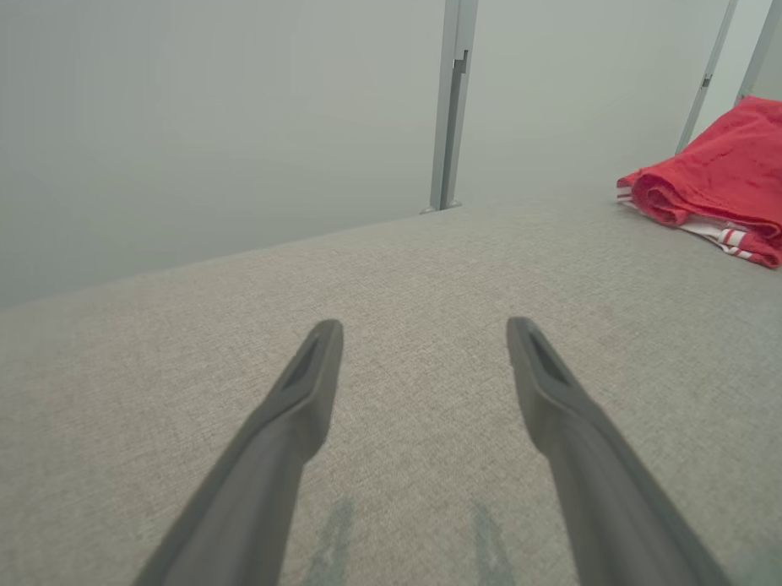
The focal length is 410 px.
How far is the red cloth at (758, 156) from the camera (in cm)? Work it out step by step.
True size ≈ 12.7 cm
Edges: (730, 223), (781, 102)
Size in the image = √((781 − 730)² + (223 − 102)²) = 131 px
Depth = focal length × true size ÷ size in the image = 410 × 12.7 ÷ 131 = 39.7 cm
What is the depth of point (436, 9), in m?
0.631
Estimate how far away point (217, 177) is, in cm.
56.3
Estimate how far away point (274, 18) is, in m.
0.510
